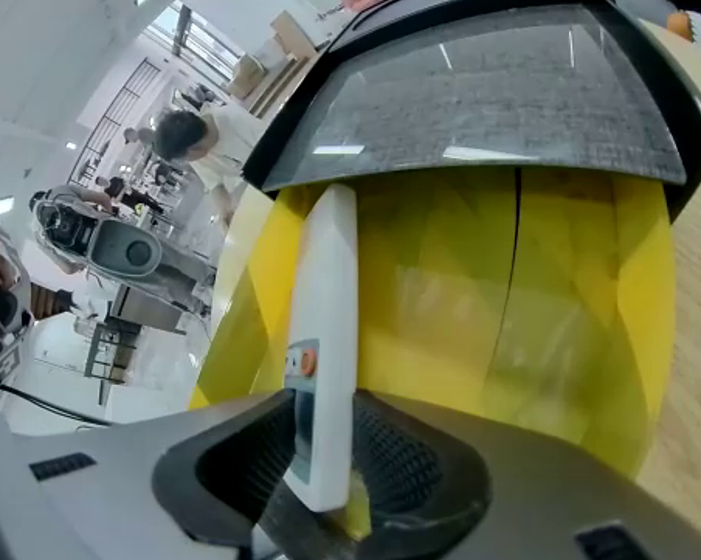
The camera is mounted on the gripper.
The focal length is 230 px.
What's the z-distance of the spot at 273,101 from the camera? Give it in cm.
Close to 327.9 centimetres.
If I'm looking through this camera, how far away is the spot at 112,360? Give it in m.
3.495 metres or so.
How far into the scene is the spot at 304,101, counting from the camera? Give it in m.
About 0.166 metres.
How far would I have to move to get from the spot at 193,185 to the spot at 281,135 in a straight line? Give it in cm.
I'd say 522.2 centimetres.
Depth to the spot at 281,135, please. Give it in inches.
Its depth is about 6.2 inches.
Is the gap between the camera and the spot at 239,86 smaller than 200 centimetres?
No
